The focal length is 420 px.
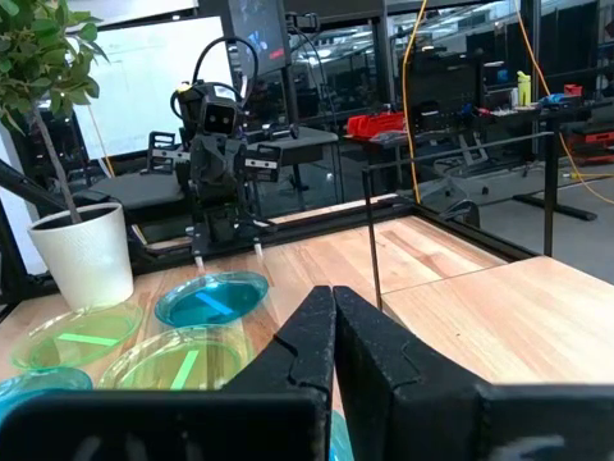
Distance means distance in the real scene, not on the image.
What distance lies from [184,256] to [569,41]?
4570 mm

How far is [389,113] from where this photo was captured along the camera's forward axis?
262.6 cm

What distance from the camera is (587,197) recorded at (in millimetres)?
3466

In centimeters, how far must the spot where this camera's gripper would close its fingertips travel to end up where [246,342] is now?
38.4

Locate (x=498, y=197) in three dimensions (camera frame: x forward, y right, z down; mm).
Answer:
(3718, 1690, -289)

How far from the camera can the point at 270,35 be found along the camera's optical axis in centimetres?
122.2

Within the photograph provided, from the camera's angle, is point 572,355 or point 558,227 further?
point 558,227

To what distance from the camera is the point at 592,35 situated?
3989mm

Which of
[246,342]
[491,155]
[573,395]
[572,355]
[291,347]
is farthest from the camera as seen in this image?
[491,155]

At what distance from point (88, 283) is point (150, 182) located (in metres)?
0.792

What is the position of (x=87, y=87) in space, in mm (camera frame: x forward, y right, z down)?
(611, -330, -214)

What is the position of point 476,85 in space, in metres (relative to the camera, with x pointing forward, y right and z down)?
(2.424, 0.978, -0.841)

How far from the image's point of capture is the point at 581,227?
295.5 centimetres

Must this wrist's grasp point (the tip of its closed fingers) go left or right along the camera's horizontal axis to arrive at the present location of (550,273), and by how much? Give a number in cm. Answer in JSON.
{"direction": "right", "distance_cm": 24.1}

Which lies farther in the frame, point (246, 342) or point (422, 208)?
point (422, 208)

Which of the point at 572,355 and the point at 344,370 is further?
the point at 572,355

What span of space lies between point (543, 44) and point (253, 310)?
14.556ft

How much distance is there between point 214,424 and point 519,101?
10.445 feet

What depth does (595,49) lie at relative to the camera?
4027 millimetres

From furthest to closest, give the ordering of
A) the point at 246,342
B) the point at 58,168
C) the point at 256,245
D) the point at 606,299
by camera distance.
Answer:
the point at 256,245 > the point at 58,168 > the point at 246,342 > the point at 606,299

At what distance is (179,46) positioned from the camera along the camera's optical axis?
312.3 cm

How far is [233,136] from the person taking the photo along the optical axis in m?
0.608

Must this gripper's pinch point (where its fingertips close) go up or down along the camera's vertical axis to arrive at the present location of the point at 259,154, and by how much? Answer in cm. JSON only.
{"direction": "up", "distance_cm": 13.1}

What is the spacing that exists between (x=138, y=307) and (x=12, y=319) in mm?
211

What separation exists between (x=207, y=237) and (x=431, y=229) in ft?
1.350

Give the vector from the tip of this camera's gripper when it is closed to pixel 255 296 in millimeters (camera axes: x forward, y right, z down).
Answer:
(467, -80, 73)

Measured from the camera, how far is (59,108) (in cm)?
60.6
